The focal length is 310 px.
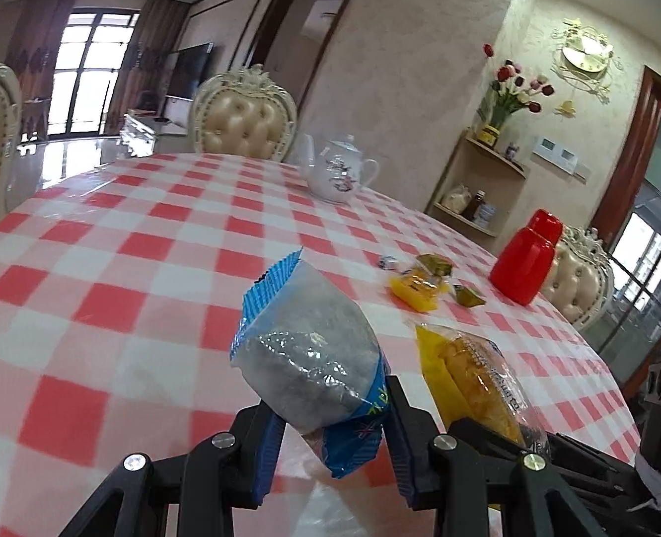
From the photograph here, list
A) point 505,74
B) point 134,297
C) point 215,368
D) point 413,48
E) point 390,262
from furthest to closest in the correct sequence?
point 413,48 → point 505,74 → point 390,262 → point 134,297 → point 215,368

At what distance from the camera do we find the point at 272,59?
2.089 m

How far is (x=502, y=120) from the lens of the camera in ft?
3.853

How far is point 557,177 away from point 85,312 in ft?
5.477

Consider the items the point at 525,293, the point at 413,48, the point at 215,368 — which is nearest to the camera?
the point at 215,368

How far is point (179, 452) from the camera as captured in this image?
13.4 centimetres

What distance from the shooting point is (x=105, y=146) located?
310.5 centimetres

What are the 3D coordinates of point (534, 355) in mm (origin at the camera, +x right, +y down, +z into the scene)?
(349, 139, 426)

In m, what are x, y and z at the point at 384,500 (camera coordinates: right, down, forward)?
(0.034, 0.144, 0.150)

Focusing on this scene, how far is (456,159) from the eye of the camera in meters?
1.236

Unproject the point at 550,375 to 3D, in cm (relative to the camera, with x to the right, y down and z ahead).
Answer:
(36.3, 16.4, 38.8)

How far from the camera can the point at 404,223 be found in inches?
32.09

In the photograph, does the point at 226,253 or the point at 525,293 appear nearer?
the point at 226,253

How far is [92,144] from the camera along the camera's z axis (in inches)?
120.53

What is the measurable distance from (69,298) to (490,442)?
314mm

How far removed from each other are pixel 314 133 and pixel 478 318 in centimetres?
155.6

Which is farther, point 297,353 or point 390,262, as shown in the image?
point 390,262

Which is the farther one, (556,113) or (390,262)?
(556,113)

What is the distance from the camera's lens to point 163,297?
0.238 m

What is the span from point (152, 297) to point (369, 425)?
220mm

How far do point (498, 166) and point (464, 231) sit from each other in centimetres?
37.6

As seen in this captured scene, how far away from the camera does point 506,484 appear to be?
54mm

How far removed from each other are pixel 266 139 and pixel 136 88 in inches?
157.63
